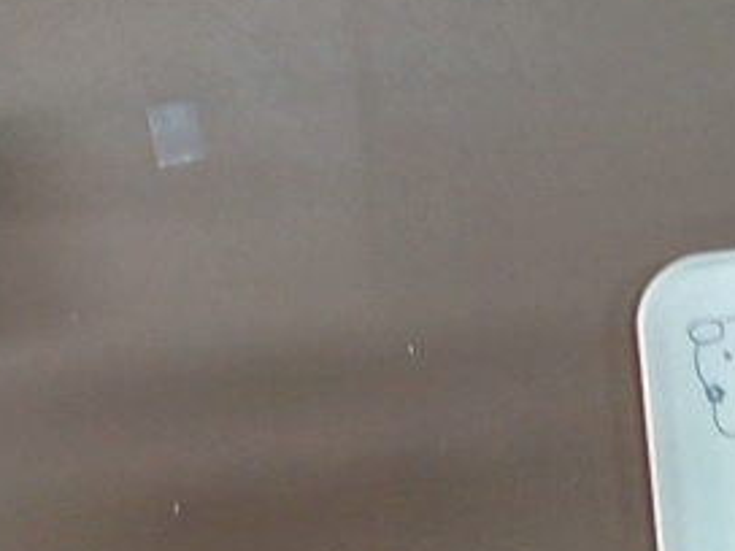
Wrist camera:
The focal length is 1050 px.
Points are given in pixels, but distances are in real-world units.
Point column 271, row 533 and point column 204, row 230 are 16.0 centimeters apart.
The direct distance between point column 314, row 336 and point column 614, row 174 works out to 17.3 centimeters.
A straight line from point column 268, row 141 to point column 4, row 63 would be 13.8 centimeters long.
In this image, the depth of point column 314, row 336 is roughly 53.4 centimeters.
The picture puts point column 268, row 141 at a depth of 52.4 centimeters.
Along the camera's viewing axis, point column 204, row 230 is 52.4 centimeters out.
